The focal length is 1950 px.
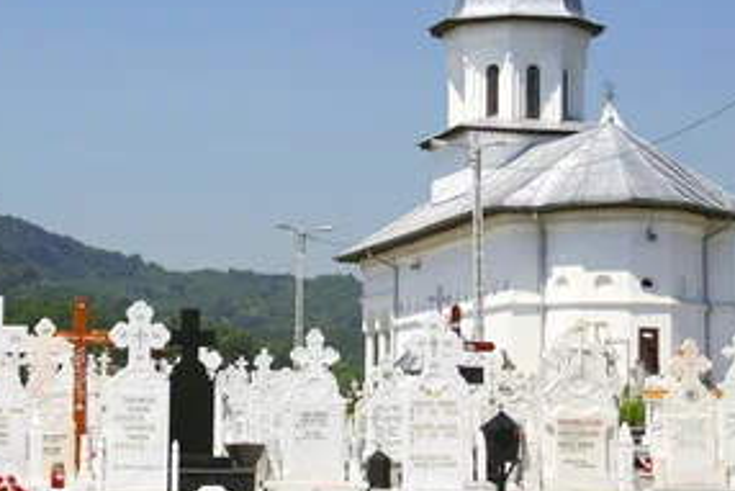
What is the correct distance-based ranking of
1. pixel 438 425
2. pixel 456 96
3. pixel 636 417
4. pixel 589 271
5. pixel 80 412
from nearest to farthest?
pixel 438 425 → pixel 80 412 → pixel 636 417 → pixel 589 271 → pixel 456 96

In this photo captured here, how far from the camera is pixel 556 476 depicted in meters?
22.2

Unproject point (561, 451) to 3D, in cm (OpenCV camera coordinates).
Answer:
(220, 233, 2224)

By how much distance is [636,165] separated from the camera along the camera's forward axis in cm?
5935

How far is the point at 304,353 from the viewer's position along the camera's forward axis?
23407mm

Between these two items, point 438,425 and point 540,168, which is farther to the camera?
point 540,168

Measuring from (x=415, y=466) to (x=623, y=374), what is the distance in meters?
34.1

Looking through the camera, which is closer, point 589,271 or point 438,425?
point 438,425

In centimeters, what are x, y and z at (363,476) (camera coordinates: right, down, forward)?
(-5, 321, 2715)

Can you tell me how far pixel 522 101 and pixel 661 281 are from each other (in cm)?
1186

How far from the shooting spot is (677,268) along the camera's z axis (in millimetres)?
57584

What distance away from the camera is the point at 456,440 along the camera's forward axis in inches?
850

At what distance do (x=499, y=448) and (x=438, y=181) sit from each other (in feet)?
167

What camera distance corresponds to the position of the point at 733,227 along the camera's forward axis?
59569 millimetres

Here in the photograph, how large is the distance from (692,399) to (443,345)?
3.17 m

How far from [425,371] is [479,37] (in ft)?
149

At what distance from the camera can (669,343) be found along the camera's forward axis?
56413 mm

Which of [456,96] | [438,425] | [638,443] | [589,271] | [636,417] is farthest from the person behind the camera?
[456,96]

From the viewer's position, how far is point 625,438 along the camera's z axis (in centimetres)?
2472

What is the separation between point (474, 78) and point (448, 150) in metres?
3.04

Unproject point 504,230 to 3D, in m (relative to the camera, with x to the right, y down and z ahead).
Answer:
(4.20, -0.47, 59.72)

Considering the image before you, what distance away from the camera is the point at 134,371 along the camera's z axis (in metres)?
22.4

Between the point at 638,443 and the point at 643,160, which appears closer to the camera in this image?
the point at 638,443
